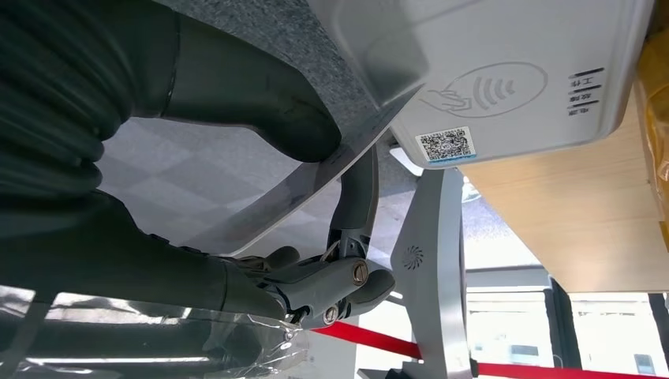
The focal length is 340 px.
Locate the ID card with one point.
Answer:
(315,169)

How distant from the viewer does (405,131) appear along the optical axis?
0.146 m

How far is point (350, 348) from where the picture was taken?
9.572 ft

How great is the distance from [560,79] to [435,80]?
3.9 centimetres

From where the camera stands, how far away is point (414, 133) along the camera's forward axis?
0.476ft

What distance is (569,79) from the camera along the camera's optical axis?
108mm

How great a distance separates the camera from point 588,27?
9.2cm

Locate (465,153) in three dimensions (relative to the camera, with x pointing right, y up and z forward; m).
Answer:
(0.059, 0.018, 0.152)

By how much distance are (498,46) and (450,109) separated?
0.097ft

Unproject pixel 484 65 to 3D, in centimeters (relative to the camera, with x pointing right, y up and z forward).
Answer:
(4.9, 4.1, 10.8)

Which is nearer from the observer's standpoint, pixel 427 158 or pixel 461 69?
pixel 461 69

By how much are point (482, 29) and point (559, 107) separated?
0.150 ft

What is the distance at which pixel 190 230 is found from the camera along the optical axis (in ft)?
10.381

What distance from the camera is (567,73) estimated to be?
0.106 meters

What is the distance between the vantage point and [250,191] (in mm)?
2235
